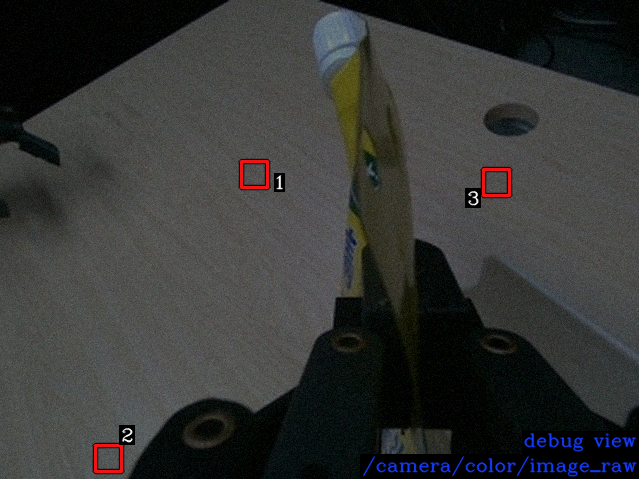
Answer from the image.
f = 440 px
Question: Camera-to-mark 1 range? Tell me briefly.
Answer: Around 44.4 centimetres.

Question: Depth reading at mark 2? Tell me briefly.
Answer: Estimated at 30.7 centimetres.

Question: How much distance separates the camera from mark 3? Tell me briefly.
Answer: Estimated at 35.7 centimetres.

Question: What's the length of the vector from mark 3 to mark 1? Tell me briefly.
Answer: 23.2 centimetres or so.

